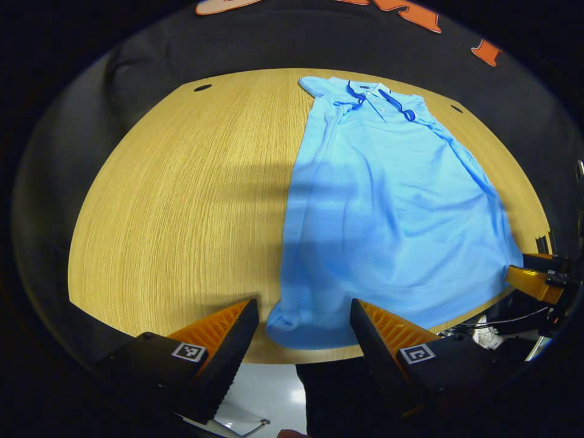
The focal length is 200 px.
what is distance of point (305,203) to the camera
Answer in a sentence.
Answer:
From the look of it, point (305,203) is 19.8 centimeters from the camera.
what is distance of point (139,232) to the camera
Answer in a sentence.
Answer:
From the look of it, point (139,232) is 18.6 centimeters from the camera.
what is distance of point (426,348) to the camera
Answer in a sentence.
Answer:
From the look of it, point (426,348) is 5.5 centimeters from the camera.
